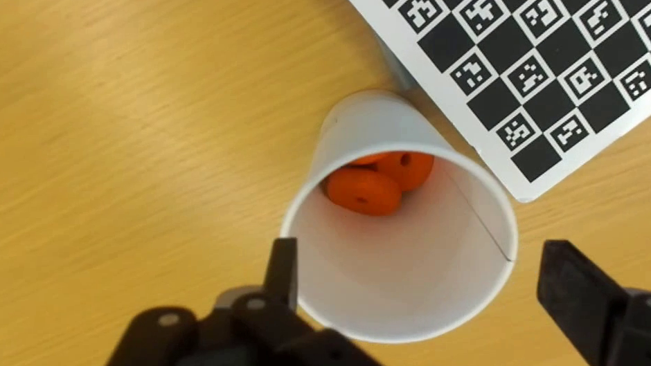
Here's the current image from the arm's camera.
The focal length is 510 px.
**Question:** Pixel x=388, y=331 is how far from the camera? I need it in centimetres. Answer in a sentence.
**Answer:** From where the picture was taken, pixel x=388, y=331 is about 20.6 centimetres away.

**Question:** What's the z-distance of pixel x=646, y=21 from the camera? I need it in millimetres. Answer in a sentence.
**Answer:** The estimated depth of pixel x=646, y=21 from the camera is 238 millimetres.

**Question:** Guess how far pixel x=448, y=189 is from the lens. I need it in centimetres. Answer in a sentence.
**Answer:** Measured from the camera, pixel x=448, y=189 is 25.4 centimetres away.

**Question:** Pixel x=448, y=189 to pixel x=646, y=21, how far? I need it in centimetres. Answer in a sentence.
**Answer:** Pixel x=448, y=189 and pixel x=646, y=21 sit about 11.9 centimetres from each other.

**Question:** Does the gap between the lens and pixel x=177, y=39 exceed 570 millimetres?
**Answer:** Nope

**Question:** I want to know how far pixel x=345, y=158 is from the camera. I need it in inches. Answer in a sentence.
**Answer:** From where the picture was taken, pixel x=345, y=158 is about 6.7 inches away.

